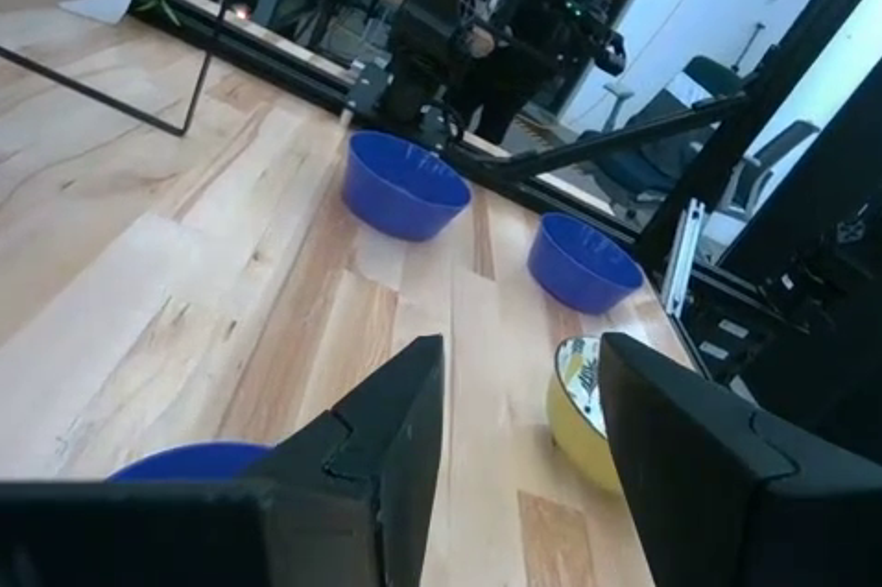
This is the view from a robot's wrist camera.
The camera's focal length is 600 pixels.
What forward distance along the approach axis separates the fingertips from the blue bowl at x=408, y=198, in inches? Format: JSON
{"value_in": 15.0}
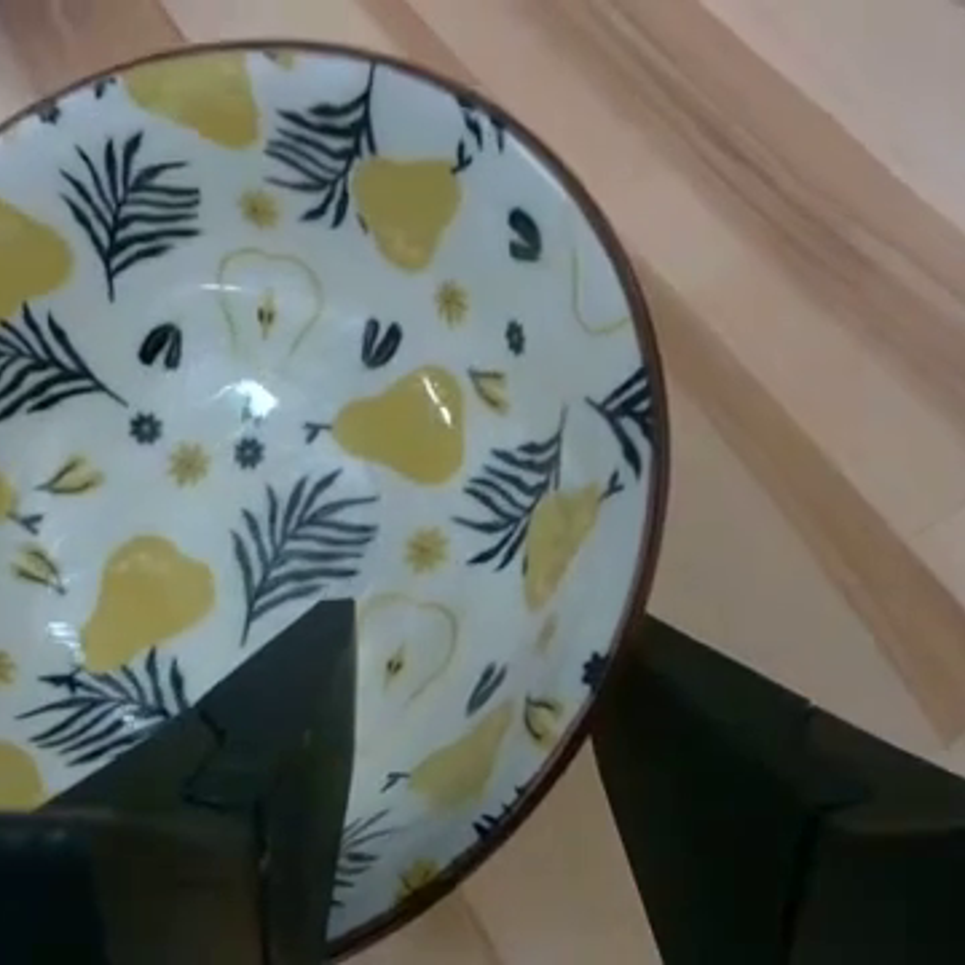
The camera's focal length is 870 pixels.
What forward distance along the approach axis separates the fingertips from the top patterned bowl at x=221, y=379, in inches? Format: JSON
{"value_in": 1.9}
